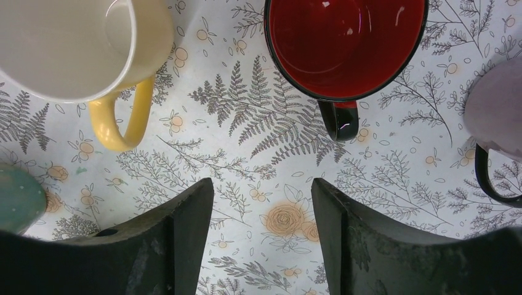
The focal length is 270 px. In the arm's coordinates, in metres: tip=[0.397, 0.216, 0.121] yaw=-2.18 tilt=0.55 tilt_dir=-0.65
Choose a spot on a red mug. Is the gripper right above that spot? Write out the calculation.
Red mug: pixel (343, 42)
Going straight down, the gripper lands at: (260, 132)
Error right in the picture ≈ 0.069 m
Error up in the picture ≈ 0.080 m
Picture right, in the arm's axes = (cos(yaw), sin(yaw)) = (cos(-2.18), sin(-2.18)) = (-0.572, -0.820)
Picture up, in the arm's axes = (-sin(yaw), cos(yaw)) = (0.820, -0.572)
Move = error right × picture right + error up × picture up = 0.069 × (-0.572, -0.820) + 0.080 × (0.820, -0.572) = (0.026, -0.102) m
Goal = tip + move = (0.397, 0.216) + (0.026, -0.102) = (0.423, 0.114) m
Length of the move = √(0.026² + (-0.102)²) = 0.105 m
Lined up (within 0.02 m)? 0.105 ≥ 0.02, so no
